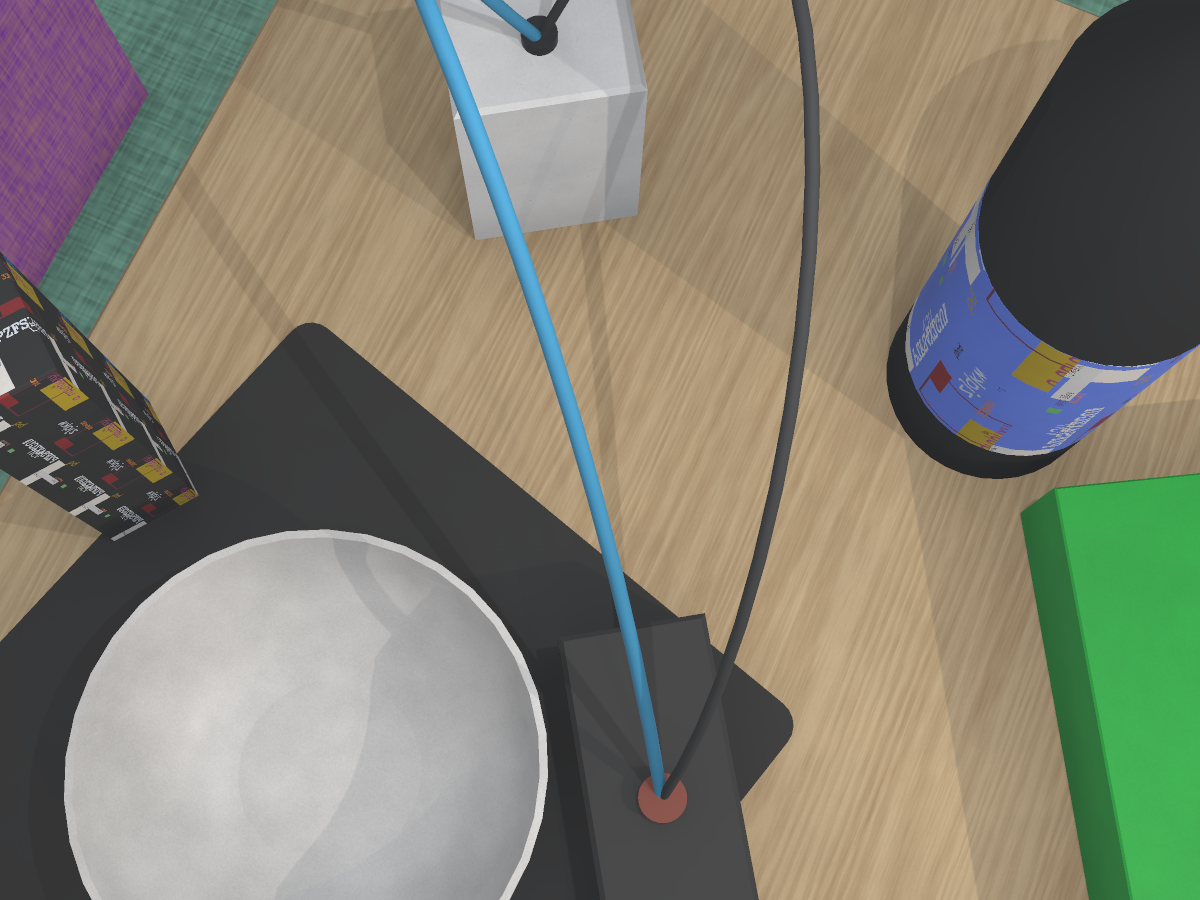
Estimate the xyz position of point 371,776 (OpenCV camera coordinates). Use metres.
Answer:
(-0.090, 0.129, 0.592)

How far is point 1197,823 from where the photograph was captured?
21.57 inches

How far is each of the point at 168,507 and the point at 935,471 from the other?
1.043 ft

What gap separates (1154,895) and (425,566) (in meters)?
0.290

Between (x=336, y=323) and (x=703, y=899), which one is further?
(x=336, y=323)

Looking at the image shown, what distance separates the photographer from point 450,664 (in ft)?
1.932

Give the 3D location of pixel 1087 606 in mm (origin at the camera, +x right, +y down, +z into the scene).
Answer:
(184, 59, 567)

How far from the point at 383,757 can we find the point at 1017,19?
429mm

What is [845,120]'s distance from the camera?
670 millimetres

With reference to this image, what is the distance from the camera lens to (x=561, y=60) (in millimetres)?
546

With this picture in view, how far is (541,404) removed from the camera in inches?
25.02

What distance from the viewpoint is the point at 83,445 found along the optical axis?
516mm

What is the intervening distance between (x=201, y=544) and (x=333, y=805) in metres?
0.120

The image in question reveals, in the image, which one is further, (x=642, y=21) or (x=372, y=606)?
(x=642, y=21)

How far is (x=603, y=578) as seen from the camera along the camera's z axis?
2.024ft

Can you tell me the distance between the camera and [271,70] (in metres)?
0.673

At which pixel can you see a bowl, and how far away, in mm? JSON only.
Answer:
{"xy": [307, 734], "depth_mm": 596}

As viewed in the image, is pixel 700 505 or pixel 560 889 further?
pixel 700 505
